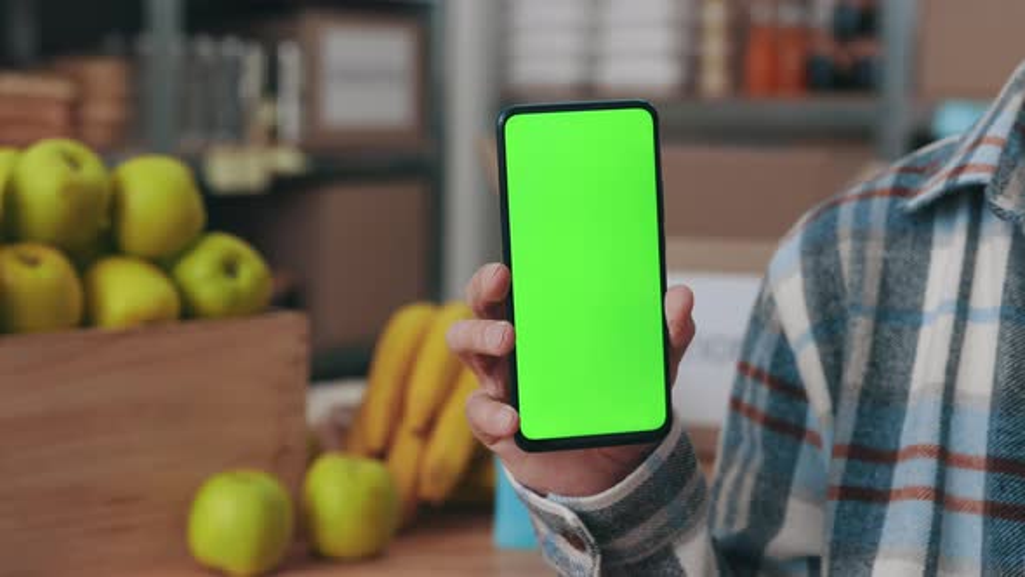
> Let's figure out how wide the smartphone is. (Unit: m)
0.070m
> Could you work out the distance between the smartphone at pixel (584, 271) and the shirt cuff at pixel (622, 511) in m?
0.124m
